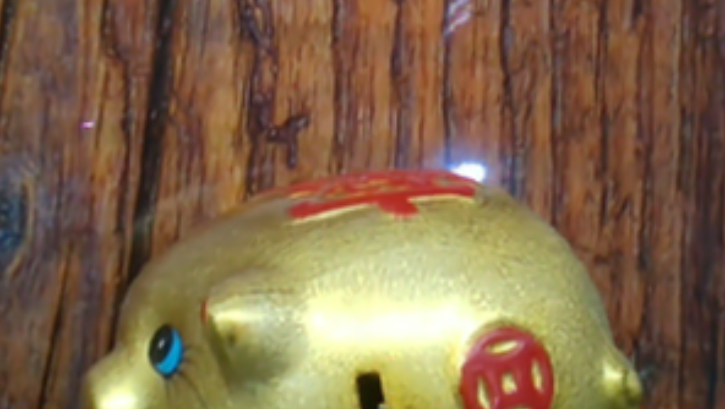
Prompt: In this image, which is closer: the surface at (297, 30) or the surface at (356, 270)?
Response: the surface at (356, 270)

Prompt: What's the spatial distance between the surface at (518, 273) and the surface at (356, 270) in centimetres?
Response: 4.6 cm

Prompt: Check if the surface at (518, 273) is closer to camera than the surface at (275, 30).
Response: yep

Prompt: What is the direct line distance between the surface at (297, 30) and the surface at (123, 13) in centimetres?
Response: 6.1 cm

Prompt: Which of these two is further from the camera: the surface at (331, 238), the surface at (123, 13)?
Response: the surface at (123, 13)

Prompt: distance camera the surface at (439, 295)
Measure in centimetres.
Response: 29.5 cm

